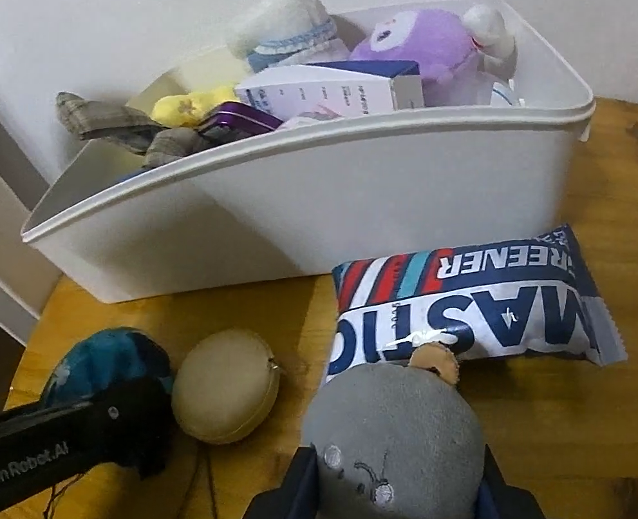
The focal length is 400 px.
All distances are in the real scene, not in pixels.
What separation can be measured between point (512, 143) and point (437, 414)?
9.6 cm

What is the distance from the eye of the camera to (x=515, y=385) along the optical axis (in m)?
0.139

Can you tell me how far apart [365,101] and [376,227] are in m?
0.079

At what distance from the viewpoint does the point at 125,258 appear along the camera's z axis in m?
0.218

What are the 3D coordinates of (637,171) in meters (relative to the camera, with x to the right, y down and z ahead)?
(0.204, -0.073, 0.199)

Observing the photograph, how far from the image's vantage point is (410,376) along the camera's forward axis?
0.329 ft

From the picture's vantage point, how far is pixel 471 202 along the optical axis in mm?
150

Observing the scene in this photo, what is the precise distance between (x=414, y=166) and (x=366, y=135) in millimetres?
22

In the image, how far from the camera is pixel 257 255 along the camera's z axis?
0.658ft

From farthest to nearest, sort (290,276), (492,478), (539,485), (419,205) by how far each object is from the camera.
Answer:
(290,276) > (419,205) > (539,485) > (492,478)

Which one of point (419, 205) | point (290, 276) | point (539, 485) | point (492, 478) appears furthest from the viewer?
point (290, 276)

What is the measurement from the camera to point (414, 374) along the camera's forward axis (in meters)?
0.100

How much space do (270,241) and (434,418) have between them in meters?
0.124

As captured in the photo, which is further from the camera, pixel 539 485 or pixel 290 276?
pixel 290 276

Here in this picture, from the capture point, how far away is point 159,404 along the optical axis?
0.170 m

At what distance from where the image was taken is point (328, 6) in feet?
1.010

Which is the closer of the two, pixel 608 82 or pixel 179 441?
pixel 179 441

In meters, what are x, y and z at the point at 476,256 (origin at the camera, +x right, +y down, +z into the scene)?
(0.058, -0.002, 0.141)

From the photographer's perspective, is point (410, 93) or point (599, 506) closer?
point (599, 506)

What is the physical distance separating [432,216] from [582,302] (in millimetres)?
70

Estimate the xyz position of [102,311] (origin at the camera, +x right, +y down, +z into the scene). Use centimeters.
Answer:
(-16.6, 3.0, 26.9)

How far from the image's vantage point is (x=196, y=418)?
0.524 feet

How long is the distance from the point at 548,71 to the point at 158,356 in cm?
24.2
